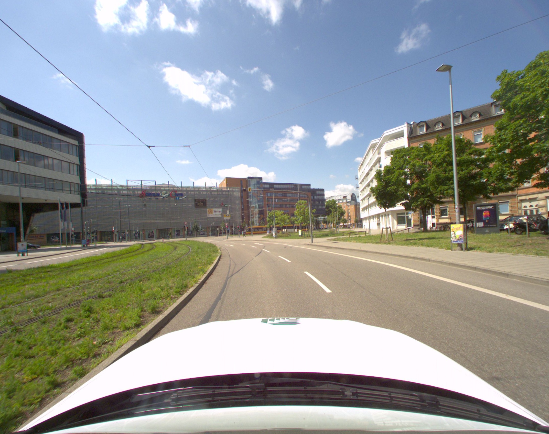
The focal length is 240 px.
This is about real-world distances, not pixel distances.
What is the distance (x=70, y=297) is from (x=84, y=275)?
14.2ft

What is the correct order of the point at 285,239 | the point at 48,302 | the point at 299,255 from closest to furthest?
the point at 48,302, the point at 299,255, the point at 285,239

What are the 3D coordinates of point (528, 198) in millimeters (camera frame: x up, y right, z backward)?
(2390, 34758, -32177)

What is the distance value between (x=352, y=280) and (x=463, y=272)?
3558mm

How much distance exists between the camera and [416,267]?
8.37 metres

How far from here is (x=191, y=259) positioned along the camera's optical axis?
41.8 ft

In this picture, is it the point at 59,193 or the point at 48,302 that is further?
the point at 59,193

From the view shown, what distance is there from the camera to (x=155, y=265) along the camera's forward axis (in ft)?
38.2

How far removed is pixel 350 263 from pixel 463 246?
20.3 ft

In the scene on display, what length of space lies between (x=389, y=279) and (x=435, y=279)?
1217mm

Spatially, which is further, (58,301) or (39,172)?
(39,172)

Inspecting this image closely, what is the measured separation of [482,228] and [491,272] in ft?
47.6

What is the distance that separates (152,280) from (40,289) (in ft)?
10.0

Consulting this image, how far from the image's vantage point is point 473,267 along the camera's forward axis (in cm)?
756

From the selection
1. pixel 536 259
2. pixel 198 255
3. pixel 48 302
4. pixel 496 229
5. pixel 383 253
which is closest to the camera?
pixel 48 302

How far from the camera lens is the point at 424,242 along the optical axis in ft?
50.7

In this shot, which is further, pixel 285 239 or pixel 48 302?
pixel 285 239

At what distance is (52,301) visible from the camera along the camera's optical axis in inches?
219

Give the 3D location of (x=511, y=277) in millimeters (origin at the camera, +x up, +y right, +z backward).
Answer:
(-1635, 6501, -6333)

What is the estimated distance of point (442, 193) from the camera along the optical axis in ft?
67.0

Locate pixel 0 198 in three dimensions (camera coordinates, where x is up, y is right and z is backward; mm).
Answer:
(2631, -41311, -36438)

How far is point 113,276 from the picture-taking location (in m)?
8.60

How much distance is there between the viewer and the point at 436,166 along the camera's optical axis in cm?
2154
